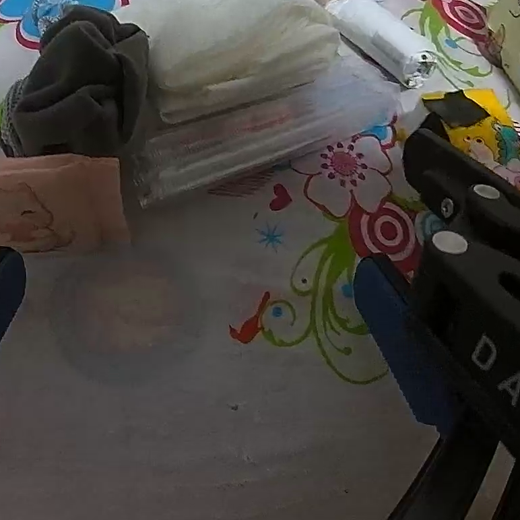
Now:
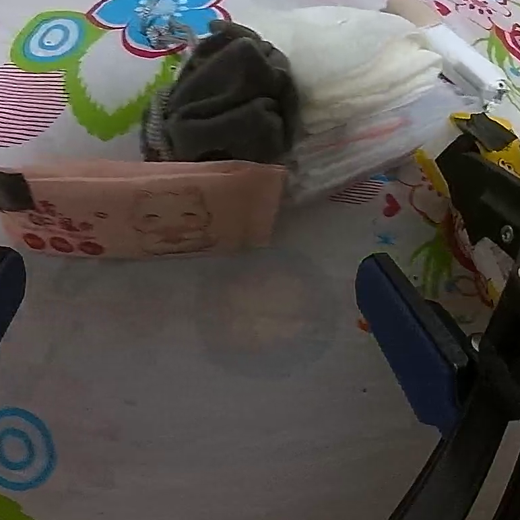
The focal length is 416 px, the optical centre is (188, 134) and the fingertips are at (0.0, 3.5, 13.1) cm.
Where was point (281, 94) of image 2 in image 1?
[118, 80]
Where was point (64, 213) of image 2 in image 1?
out of view
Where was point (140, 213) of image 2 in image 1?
out of view
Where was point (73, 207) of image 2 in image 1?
out of view
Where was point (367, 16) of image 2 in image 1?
out of view
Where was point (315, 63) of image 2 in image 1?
[181, 44]
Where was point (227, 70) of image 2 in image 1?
[57, 57]
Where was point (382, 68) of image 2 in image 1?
[256, 46]
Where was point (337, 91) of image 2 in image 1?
[201, 75]
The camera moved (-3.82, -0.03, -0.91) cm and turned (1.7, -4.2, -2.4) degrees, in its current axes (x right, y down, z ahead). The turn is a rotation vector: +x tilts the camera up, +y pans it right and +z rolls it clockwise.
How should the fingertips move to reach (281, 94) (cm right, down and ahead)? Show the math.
Same point in image 1: (118, 80)
Lens distortion: small
With the camera's turn undone = (118, 80) rotated by (-1.7, 4.2, 2.4) degrees = (151, 91)
Shift in x = 151 - 281 = -130 px
Pixels from centre = 151 - 188 = -37 px
Depth = (focal length × move right - pixels from centre × move ahead) / shift = (416 × (-3.82) - (-37) × (-0.91)) / (-130) = (-1589.12 - 33.67) / (-130) = -1622.79 / (-130) = 12.5 cm
Right of the camera = (x - centre x) × depth / focal length = (281 - 188) × 12.5 / 416 = 2.8 cm
Down from the camera = (y - centre y) × depth / focal length = (94 - 134) × 12.5 / 416 = -1.2 cm
Offset = (right, down, depth) - fingertips = (2.8, -1.2, 12.5) - (0.0, 3.5, 13.1) = (2.8, -4.7, -0.6) cm
Between the fingers? no
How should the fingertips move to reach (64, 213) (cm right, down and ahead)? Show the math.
Same point in image 1: out of view, so can't triangulate
Estimated depth ≈ 12.1 cm
Right of the camera ≈ -3.8 cm
Down from the camera ≈ 2.4 cm
Offset = (right, down, depth) - fingertips = (-3.8, 2.4, 12.1) - (0.0, 3.5, 13.1) = (-3.8, -1.1, -1.0) cm
Between the fingers? maybe
